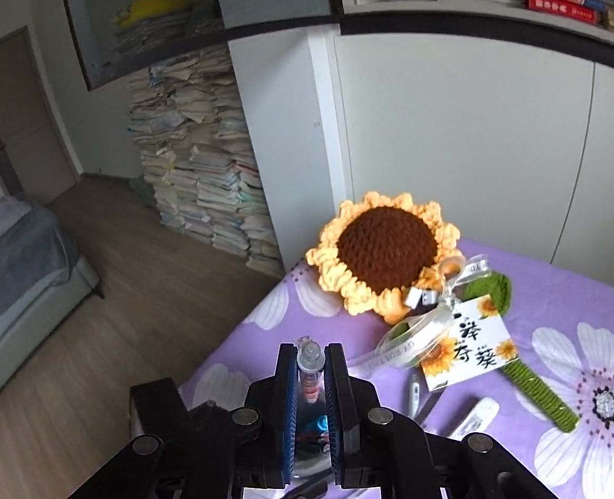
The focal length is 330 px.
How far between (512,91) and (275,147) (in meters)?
0.564

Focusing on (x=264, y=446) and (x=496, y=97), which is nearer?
(x=264, y=446)

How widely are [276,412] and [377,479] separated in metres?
0.033

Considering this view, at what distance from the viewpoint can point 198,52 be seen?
84.4cm

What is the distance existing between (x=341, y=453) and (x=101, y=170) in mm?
3451

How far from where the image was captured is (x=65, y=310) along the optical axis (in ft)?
3.809

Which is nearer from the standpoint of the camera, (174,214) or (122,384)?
(122,384)

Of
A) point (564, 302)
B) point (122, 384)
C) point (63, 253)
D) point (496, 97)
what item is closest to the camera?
point (564, 302)

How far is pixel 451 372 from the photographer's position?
0.985ft

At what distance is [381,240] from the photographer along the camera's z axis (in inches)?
15.58

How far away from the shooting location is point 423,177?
0.690 m

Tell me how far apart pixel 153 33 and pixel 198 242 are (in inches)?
50.87

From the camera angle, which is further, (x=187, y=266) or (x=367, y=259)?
(x=187, y=266)

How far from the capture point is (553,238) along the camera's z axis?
564 mm

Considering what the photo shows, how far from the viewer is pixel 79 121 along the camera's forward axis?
2.418m

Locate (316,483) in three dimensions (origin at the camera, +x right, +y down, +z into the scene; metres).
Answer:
(0.006, 0.174, 0.198)

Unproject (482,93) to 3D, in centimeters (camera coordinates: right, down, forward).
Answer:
(32.5, -29.7, 49.8)

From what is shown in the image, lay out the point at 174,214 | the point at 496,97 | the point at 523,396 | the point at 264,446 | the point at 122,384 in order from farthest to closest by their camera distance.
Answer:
the point at 174,214 > the point at 122,384 > the point at 496,97 > the point at 523,396 > the point at 264,446

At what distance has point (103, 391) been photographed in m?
0.936

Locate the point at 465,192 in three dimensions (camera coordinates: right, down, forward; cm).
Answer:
(34.5, -12.8, 64.6)

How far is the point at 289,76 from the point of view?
641mm

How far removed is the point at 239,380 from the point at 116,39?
44.4 centimetres

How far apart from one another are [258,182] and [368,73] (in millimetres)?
571
